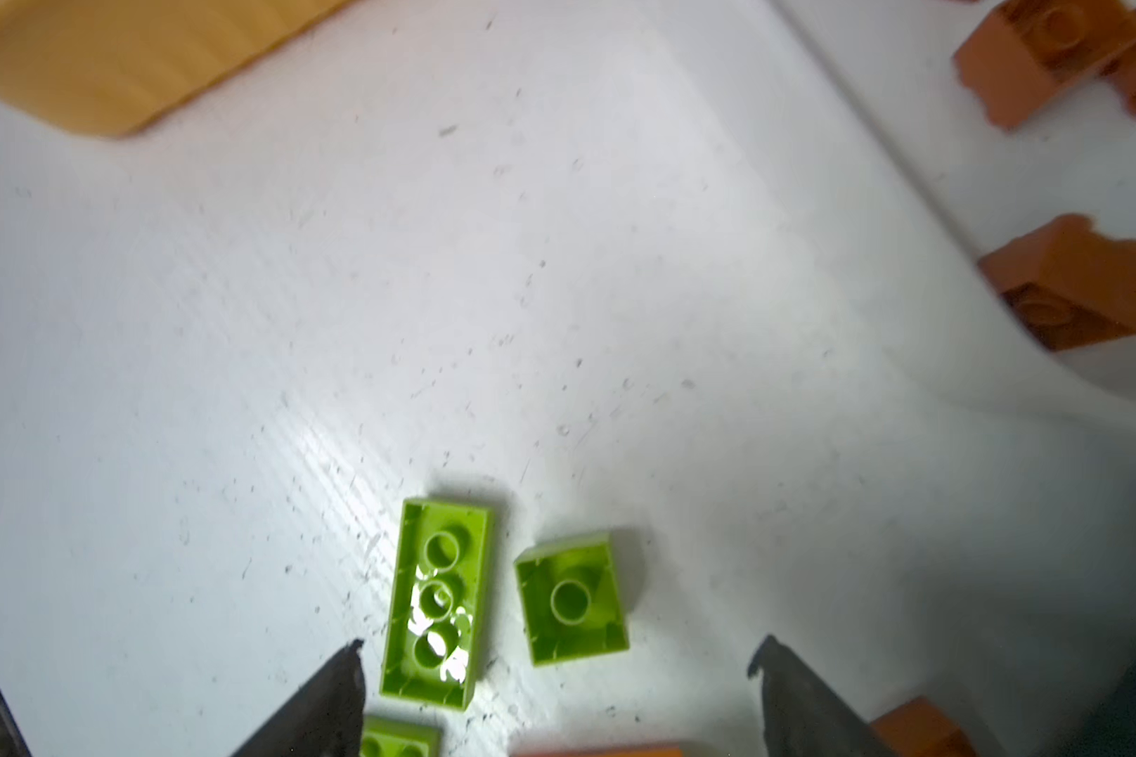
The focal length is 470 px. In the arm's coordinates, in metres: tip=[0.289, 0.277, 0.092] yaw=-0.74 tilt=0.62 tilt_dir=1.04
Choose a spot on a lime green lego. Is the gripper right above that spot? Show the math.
Lime green lego: pixel (564, 574)
Where the gripper would land: (586, 591)
Gap right in the image ≈ -0.007 m
Gap up in the image ≈ 0.005 m
Image right, in the arm's axes = (cos(yaw), sin(yaw)) = (cos(-0.74), sin(-0.74)) = (0.738, -0.674)
Image up, in the arm's axes = (-sin(yaw), cos(yaw)) = (0.674, 0.738)
Move = gap right × image right + gap up × image up = -0.007 × (0.738, -0.674) + 0.005 × (0.674, 0.738) = (-0.002, 0.008) m
Goal = tip + move = (0.289, 0.277) + (-0.002, 0.008) = (0.287, 0.285) m
Distance to move = √((-0.002)² + 0.008²) = 0.008 m
Lined up (within 0.02 m)? 0.008 < 0.02, so yes
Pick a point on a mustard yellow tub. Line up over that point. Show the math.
Mustard yellow tub: pixel (91, 56)
Where the gripper would land: (586, 591)
Gap right in the image ≈ -0.179 m
Gap up in the image ≈ 0.177 m
Image right, in the arm's axes = (cos(yaw), sin(yaw)) = (cos(-0.74), sin(-0.74)) = (0.738, -0.674)
Image up, in the arm's axes = (-sin(yaw), cos(yaw)) = (0.674, 0.738)
Move = gap right × image right + gap up × image up = -0.179 × (0.738, -0.674) + 0.177 × (0.674, 0.738) = (-0.013, 0.251) m
Goal = tip + move = (0.289, 0.277) + (-0.013, 0.251) = (0.276, 0.528) m
Distance to move = √((-0.013)² + 0.251²) = 0.251 m
Lined up before moving (within 0.02 m)? 0.251 ≥ 0.02, so no
